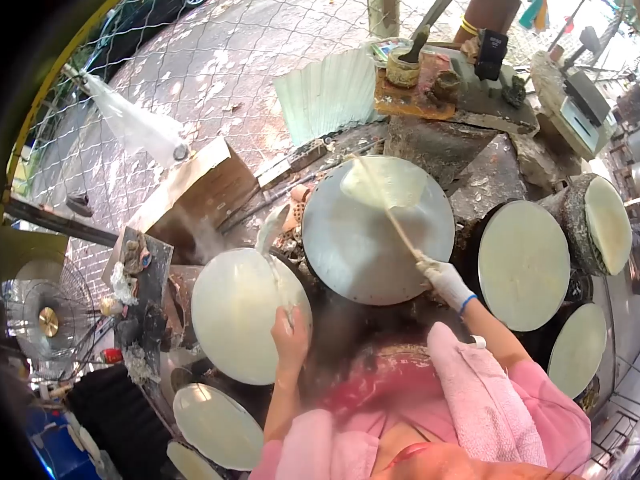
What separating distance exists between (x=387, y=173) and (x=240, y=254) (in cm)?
44.8

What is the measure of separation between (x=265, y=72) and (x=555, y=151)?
242.3cm

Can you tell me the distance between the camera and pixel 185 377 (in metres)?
1.044

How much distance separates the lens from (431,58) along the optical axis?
1.723ft

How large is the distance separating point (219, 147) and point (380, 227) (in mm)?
889

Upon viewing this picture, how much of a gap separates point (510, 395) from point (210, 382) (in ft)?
2.592

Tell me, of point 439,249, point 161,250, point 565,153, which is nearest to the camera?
point 439,249

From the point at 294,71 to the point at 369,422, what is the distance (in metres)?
0.829

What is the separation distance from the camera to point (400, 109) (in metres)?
0.519

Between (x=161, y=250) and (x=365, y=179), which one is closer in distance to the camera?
(x=365, y=179)

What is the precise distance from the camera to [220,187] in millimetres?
1393

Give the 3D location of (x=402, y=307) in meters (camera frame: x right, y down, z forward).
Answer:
(0.448, 0.372, 1.257)

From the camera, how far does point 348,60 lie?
0.659 meters

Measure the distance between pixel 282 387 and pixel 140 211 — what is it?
1.249m

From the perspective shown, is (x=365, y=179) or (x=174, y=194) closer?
(x=365, y=179)

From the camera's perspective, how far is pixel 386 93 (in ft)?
1.702

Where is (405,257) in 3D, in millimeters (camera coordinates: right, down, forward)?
(222, 44, 611)

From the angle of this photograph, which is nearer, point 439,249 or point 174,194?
point 439,249

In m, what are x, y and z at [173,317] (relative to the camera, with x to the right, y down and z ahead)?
(-0.553, 0.269, 0.760)

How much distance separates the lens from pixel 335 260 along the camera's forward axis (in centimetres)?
60.9

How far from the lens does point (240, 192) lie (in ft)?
4.823

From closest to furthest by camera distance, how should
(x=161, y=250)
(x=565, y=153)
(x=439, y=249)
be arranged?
(x=439, y=249) → (x=161, y=250) → (x=565, y=153)

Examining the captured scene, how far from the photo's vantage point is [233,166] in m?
1.318
